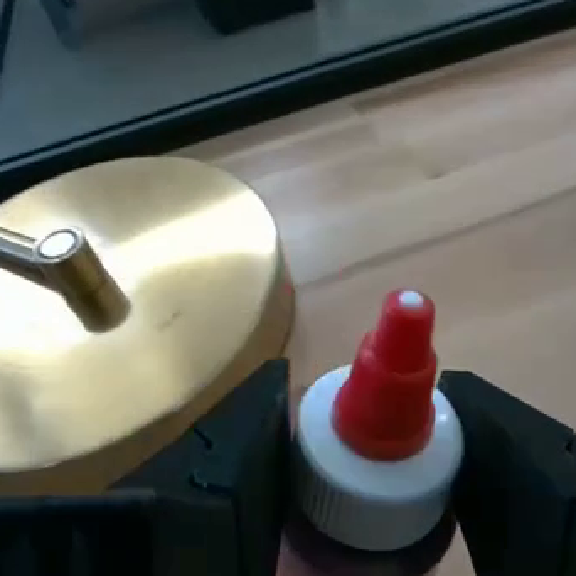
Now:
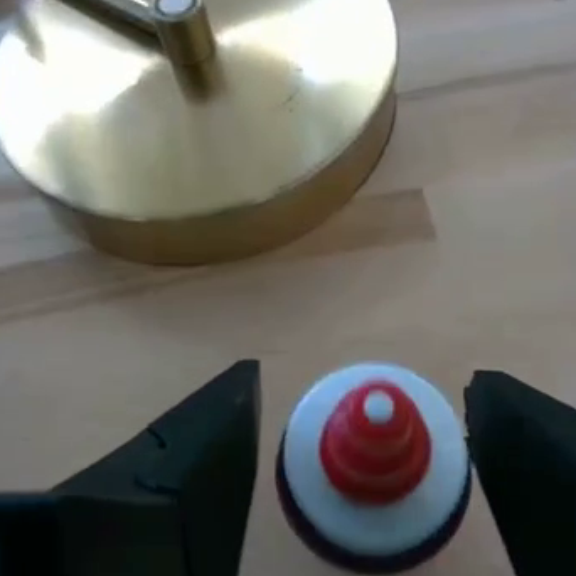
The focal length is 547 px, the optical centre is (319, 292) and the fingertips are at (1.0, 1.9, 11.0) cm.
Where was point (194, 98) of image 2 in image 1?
[94, 326]
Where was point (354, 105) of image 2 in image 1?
[246, 300]
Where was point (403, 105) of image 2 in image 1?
[303, 294]
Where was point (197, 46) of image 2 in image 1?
[87, 278]
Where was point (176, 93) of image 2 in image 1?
[75, 324]
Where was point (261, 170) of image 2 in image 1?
[171, 379]
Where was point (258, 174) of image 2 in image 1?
[169, 383]
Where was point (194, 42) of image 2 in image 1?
[84, 276]
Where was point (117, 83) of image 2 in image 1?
[21, 323]
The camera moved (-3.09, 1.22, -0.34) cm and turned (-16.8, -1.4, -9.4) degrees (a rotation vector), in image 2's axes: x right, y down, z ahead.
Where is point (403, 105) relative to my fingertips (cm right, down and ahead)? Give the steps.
Same point in image 1: (303, 294)
Lens distortion: small
Corrected for the turn = (303, 294) rotated by (16.8, 1.4, 9.4) degrees = (329, 128)
Parallax in x = 329 - 403 = -74 px
Pixels from centre = 329 - 319 = 10 px
Depth = (focal length × move right - pixels from centre × move ahead) / parallax = (547 × (-3.09) - 10 × (-0.34)) / (-74) = (-1690.23 - (-3.4)) / (-74) = -1686.83 / (-74) = 22.8 cm
Right of the camera = (x - centre x) × depth / focal length = (403 - 319) × 22.8 / 547 = 3.5 cm
Down from the camera = (y - centre y) × depth / focal length = (105 - 292) × 22.8 / 547 = -7.8 cm
From the fingertips = (right, down, depth) - fingertips = (3.5, -7.8, 22.8) - (1.0, 1.9, 11.0) = (2.5, -9.7, 11.8) cm
Between the fingers? no
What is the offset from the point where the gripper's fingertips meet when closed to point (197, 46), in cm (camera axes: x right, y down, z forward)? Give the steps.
Same point in image 1: (87, 278)
Lens distortion: small
Corrected for the turn = (87, 278) rotated by (16.8, 1.4, 9.4) degrees = (108, 73)
Parallax in x = 108 - 197 = -89 px
Pixels from centre = 108 - 319 = -211 px
Depth = (focal length × move right - pixels from centre × move ahead) / parallax = (547 × (-3.09) - (-211) × (-0.34)) / (-89) = (-1690.23 - 71.74) / (-89) = -1761.97 / (-89) = 19.8 cm
Right of the camera = (x - centre x) × depth / focal length = (197 - 319) × 19.8 / 547 = -4.4 cm
Down from the camera = (y - centre y) × depth / focal length = (46 - 292) × 19.8 / 547 = -8.9 cm
From the fingertips = (right, down, depth) - fingertips = (-4.4, -8.9, 19.8) - (1.0, 1.9, 11.0) = (-5.4, -10.8, 8.8) cm
Between the fingers? no
